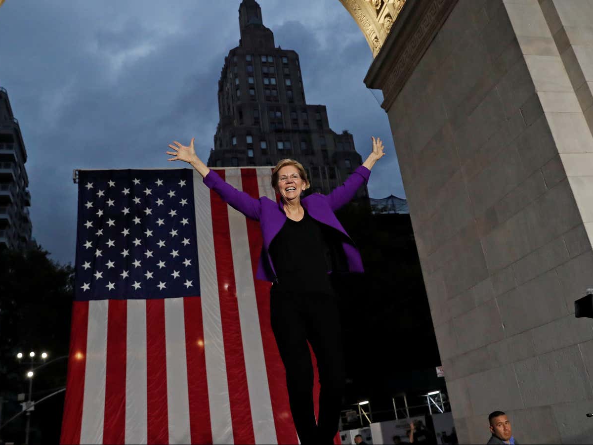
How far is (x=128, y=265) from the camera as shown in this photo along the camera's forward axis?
11931mm

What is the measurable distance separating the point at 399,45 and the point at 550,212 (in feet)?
17.5

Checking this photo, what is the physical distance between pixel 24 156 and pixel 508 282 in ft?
245

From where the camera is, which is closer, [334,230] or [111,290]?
[334,230]

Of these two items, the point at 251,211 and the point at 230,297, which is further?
the point at 230,297

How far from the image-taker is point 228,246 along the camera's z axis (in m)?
12.3

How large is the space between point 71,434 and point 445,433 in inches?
438

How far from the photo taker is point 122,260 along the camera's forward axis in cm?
1197

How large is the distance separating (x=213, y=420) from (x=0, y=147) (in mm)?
64139

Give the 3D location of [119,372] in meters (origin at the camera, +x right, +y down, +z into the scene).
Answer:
(-3.48, 2.96, 10.70)

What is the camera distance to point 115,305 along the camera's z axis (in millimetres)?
11368

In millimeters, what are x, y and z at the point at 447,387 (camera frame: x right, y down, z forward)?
(2688, 2959, 10089)

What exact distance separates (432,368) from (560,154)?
26.6m

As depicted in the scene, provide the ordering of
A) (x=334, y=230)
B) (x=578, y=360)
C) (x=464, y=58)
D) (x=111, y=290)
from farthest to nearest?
(x=111, y=290) → (x=464, y=58) → (x=578, y=360) → (x=334, y=230)

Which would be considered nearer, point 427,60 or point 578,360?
point 578,360

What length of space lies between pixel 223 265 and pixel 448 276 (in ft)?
15.8

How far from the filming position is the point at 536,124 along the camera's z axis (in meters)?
7.51

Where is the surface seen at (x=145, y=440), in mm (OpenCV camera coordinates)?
(-2850, 4115, 10270)

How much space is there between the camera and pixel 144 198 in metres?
12.7

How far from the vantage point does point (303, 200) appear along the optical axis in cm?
373

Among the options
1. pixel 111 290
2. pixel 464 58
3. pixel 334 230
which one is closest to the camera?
pixel 334 230

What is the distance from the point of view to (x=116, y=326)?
11163 millimetres

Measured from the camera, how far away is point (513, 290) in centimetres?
811
